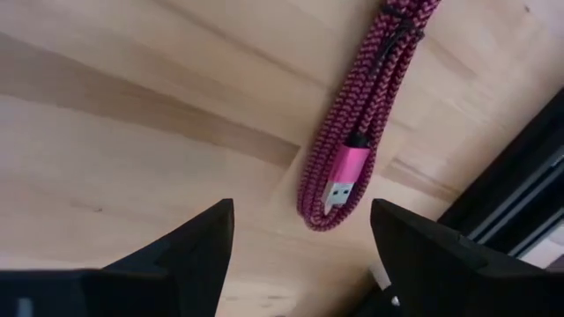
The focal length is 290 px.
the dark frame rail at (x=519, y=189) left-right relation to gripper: right
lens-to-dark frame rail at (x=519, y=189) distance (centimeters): 17
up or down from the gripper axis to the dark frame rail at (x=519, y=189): down
